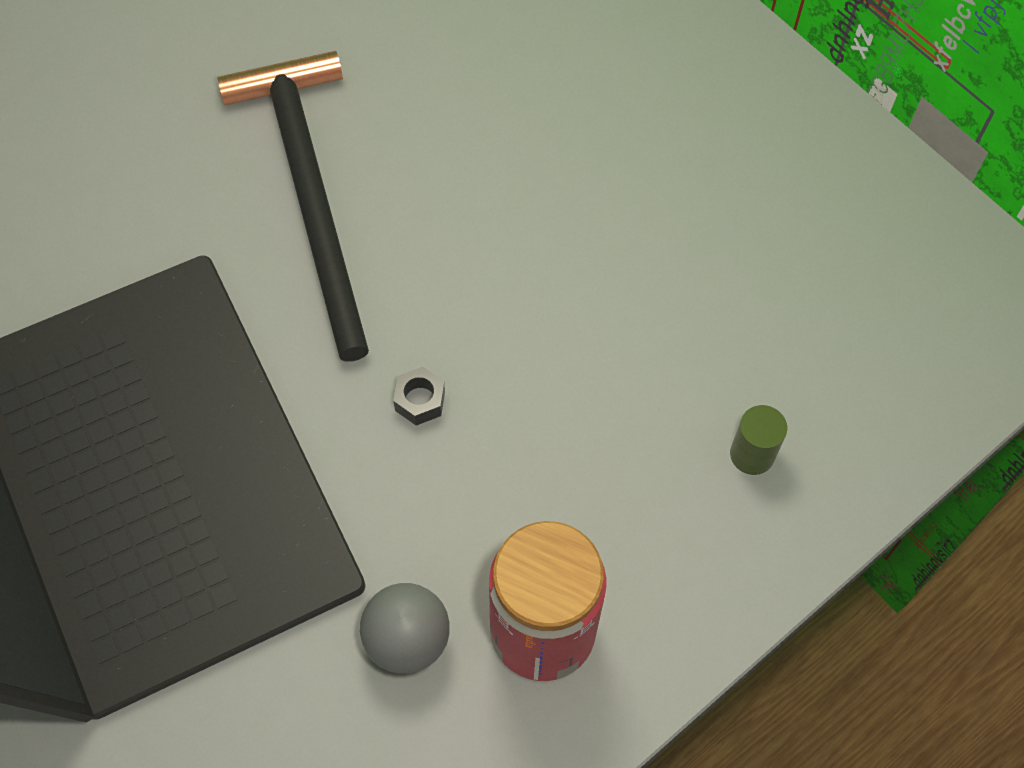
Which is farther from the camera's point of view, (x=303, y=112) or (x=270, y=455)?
(x=303, y=112)

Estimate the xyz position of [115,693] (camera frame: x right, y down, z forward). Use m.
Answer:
(-0.294, 0.230, 1.054)

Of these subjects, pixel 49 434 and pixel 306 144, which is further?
pixel 306 144

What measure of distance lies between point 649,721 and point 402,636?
198mm

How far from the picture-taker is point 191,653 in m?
1.068

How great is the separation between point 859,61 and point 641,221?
0.838ft

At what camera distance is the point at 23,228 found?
124.1cm

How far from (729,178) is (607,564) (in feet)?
1.245

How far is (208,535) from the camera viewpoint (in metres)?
1.107

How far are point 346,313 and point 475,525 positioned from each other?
209 millimetres

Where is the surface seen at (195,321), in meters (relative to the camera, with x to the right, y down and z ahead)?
(-0.265, -0.052, 1.189)

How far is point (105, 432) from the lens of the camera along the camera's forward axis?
3.752 feet

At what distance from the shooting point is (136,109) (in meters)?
1.296

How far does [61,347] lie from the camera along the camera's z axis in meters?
1.177

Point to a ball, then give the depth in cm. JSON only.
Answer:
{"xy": [404, 628], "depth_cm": 102.2}

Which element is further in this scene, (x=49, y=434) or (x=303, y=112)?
(x=303, y=112)

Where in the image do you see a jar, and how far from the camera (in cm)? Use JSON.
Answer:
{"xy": [545, 600], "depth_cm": 95.0}

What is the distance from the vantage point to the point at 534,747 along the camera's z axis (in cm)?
105.1

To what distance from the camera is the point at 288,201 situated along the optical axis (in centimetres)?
125.5
